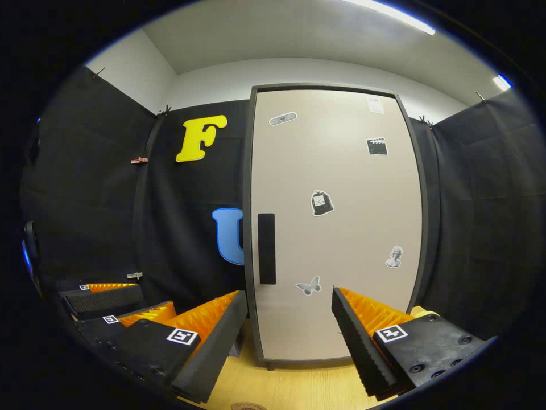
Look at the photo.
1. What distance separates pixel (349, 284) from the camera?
289 millimeters
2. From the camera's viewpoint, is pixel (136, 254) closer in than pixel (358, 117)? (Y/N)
N
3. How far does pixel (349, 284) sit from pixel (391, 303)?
125 millimeters
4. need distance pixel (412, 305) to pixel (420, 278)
80 millimeters
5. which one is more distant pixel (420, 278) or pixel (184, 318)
pixel (420, 278)
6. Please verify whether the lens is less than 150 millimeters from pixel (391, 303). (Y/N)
N
